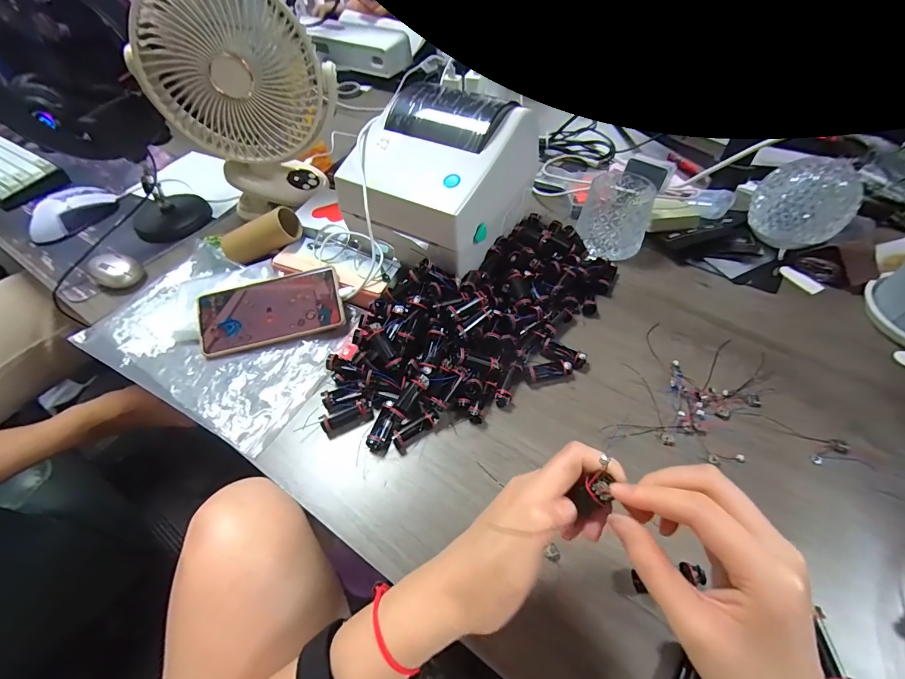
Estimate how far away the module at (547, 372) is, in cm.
41.4
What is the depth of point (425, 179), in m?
0.410
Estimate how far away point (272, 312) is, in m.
0.456
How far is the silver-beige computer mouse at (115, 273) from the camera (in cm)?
52.9
